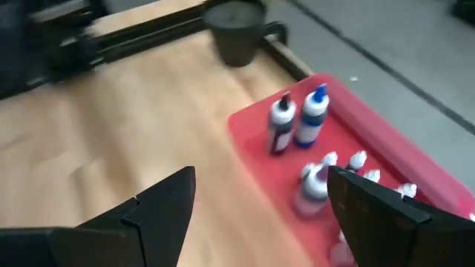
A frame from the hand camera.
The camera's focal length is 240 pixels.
**open gripper how much for the bottle at <317, 100> in cm?**
2.8 centimeters

**The bottle at <317, 100> or the pink tray: which one is farther away from the camera?**
The pink tray

